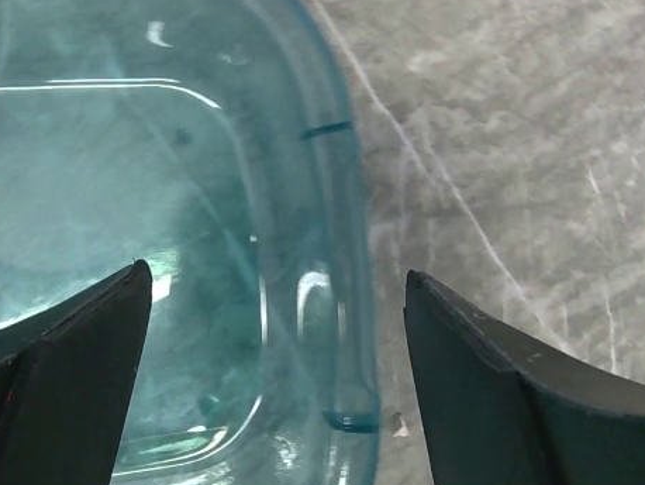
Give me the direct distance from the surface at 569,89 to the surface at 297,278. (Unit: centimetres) 16.7
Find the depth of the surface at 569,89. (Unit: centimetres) 28.0
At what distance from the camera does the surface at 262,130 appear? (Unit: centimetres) 26.1
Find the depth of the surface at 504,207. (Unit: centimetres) 27.8
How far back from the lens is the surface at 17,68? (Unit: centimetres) 24.6
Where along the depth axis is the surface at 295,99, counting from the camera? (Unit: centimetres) 26.3
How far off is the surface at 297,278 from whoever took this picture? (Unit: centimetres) 26.6
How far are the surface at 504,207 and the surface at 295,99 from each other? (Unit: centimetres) 11.7
